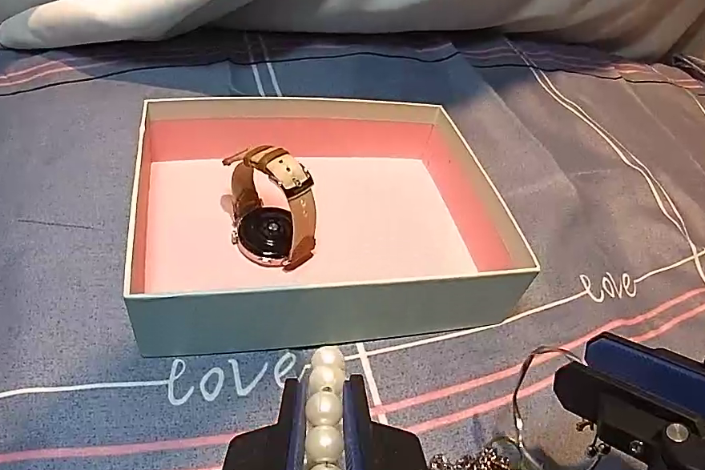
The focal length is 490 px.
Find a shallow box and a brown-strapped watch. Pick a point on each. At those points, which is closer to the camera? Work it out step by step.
Shallow box: pixel (421, 248), depth: about 29.5 cm
Brown-strapped watch: pixel (275, 237), depth: about 26.8 cm
Compare the depths: 26.8 < 29.5
Closer to the camera: brown-strapped watch
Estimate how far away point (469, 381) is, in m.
0.238
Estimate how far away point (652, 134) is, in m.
0.439
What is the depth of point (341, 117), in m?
0.311
